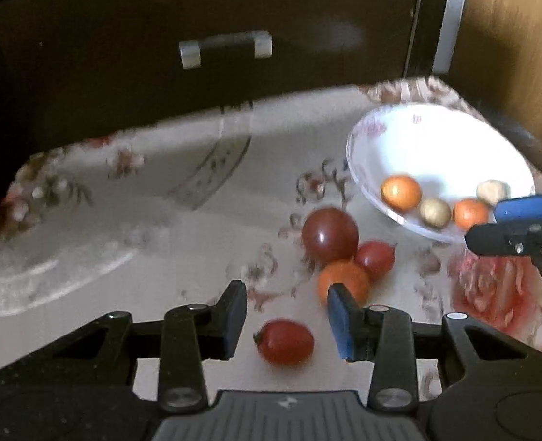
### In this picture, how far from the camera is the point at (311,176)? (in cm)
31 centimeters

### What is the depth value of the point at (222,120)? (in cm)
35 centimeters

### Find the real distance, not the image one, between the point at (214,283) and the point at (311,176). (in cm)
13 centimeters

